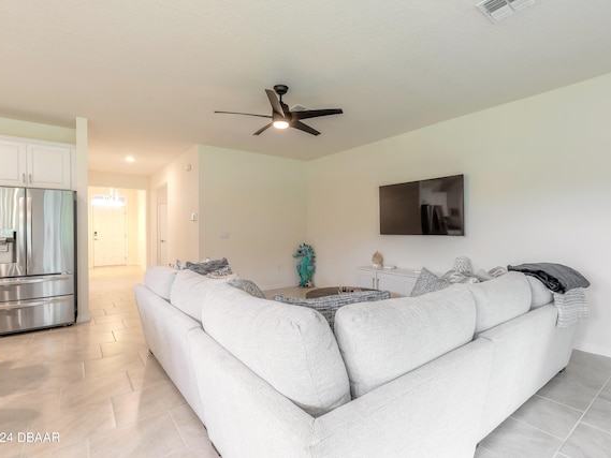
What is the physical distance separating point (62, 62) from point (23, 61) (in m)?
0.31

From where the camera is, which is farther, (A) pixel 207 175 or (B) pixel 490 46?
(A) pixel 207 175

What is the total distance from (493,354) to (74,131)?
5445 millimetres

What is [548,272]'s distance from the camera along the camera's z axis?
221 cm

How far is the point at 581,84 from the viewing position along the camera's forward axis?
2.85 metres

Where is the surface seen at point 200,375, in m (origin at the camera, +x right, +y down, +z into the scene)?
(-0.50, 0.70, 1.50)

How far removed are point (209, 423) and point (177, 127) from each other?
377 centimetres

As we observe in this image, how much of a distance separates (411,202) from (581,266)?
1922 mm

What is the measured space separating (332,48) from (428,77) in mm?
1025

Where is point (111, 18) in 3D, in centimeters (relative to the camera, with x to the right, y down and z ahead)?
(-128, -139, 210)

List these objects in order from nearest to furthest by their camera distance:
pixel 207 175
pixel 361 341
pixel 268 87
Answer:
pixel 361 341
pixel 268 87
pixel 207 175

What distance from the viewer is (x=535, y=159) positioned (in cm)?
316

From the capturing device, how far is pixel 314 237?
618cm

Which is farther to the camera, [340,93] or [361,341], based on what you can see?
[340,93]

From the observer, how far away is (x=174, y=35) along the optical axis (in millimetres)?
2267

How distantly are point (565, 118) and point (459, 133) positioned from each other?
3.50 ft

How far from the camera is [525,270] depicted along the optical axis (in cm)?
229

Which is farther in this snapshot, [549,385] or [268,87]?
[268,87]

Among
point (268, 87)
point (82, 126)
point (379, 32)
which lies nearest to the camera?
point (379, 32)

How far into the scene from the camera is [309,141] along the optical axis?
4.84m

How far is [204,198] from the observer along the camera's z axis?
518 centimetres

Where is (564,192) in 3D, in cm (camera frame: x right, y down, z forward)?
(256, -36, 297)

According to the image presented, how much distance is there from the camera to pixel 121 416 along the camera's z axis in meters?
1.99
